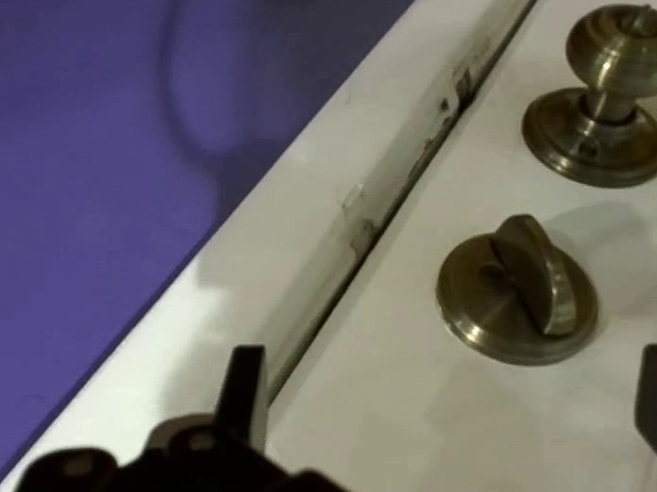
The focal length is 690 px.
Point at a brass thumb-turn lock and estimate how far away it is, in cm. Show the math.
Position in the image: (520, 292)
Edge pixels: (462, 243), (571, 356)
Apparent size = √((571 - 462)² + (356 - 243)²) = 157 px
True size ≈ 6.1 cm
Distance = focal length × true size / apparent size = 690 × 6.1 / 157 = 26.8 cm
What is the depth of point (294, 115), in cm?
33.2
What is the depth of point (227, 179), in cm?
30.6
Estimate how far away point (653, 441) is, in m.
0.154
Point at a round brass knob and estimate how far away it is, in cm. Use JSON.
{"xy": [610, 94], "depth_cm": 29.7}
